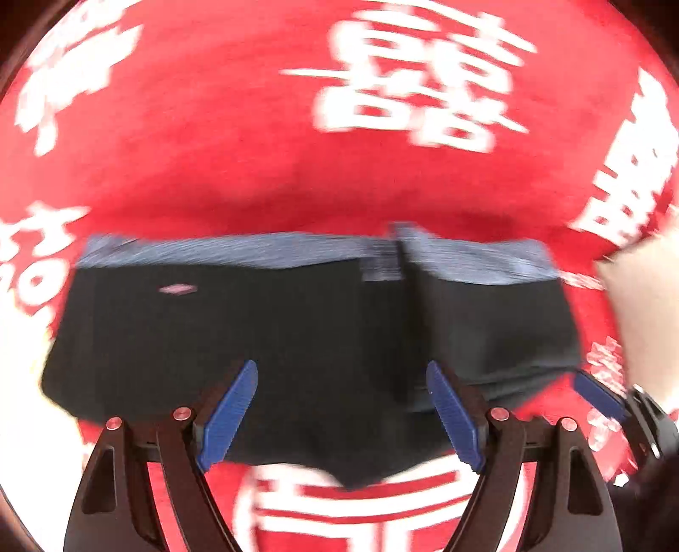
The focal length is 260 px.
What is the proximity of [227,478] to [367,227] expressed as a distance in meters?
0.27

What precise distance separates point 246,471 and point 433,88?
1.073 ft

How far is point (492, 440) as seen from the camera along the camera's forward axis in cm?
6.3

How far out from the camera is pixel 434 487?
0.17m

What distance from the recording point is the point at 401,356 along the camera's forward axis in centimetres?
19.7

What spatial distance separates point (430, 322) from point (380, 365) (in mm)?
53

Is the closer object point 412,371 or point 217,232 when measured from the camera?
point 412,371

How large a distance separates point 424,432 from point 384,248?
0.532ft

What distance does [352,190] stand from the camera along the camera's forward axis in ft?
0.70

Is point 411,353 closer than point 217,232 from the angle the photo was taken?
Yes

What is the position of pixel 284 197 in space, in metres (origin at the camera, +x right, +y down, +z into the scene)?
(-0.050, -0.080, 0.214)

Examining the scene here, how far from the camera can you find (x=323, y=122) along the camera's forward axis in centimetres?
15.6

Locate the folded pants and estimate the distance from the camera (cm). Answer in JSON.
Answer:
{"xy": [297, 323], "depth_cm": 19.5}

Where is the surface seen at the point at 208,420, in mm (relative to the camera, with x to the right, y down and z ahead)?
(-42, 41, 67)

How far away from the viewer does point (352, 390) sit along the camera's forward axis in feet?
0.59

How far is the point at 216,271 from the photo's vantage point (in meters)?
0.19

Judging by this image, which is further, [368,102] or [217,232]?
[217,232]

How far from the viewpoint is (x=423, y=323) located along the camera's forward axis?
0.20m
